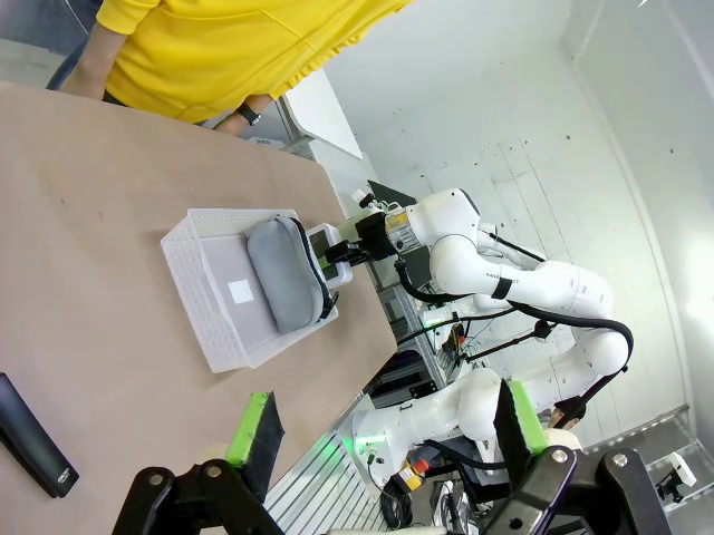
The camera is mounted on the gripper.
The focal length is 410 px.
How far away does the grey zip pouch sit from the point where this was shot (cm)? A rough figure will do. -> 65
Give me a length estimate for the grey zip pouch. [cm] A rough figure will do. -> 19
Give an estimate of the distance between the white lattice basket @ (212, 307) and the dark stapler @ (34, 440). [cm] A rough figure will do. -> 28
